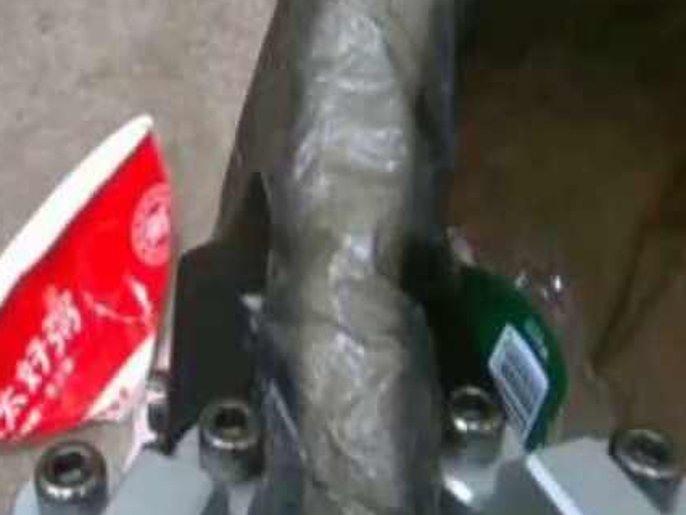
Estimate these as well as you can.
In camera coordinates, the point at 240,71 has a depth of sixty-one centimetres.
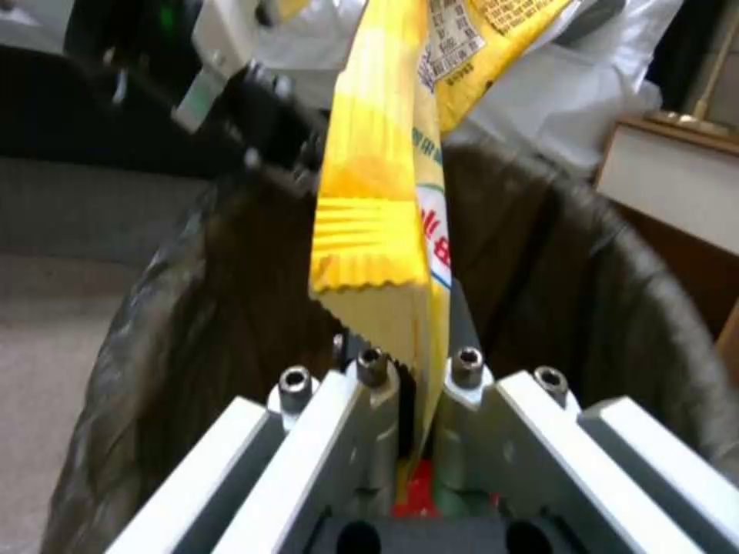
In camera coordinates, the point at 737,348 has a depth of eighty-four centimetres.
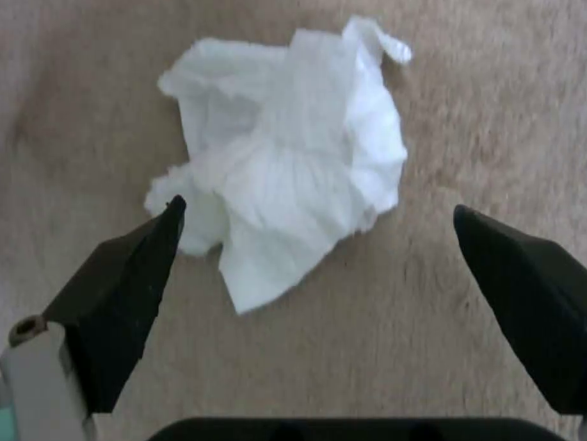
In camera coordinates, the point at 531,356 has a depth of eight centimetres.
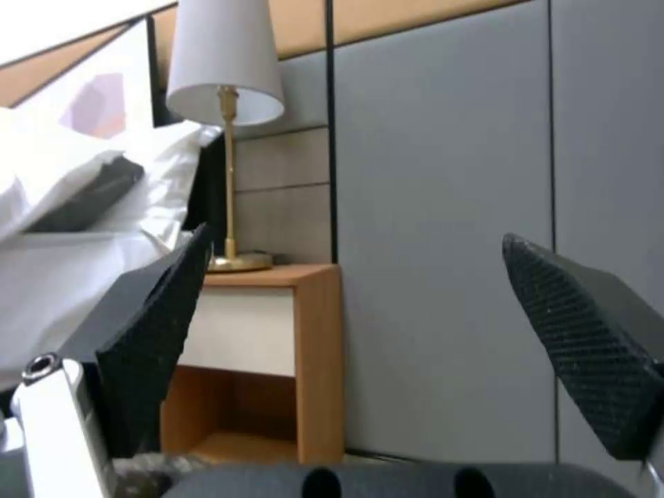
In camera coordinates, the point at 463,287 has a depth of eighty-seven centimetres.
